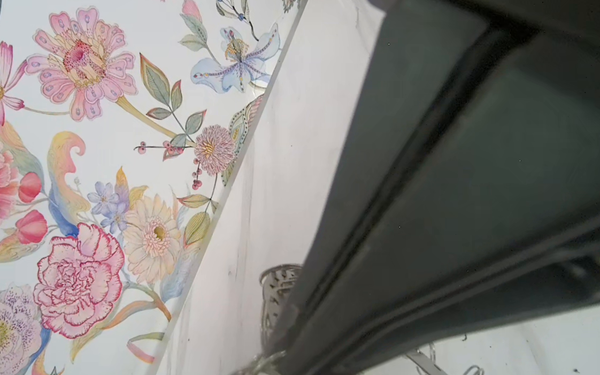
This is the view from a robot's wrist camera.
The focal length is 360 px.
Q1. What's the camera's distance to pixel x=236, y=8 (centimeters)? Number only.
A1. 70.3

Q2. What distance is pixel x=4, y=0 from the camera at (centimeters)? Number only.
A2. 41.8

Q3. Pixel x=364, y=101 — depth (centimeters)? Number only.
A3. 6.9

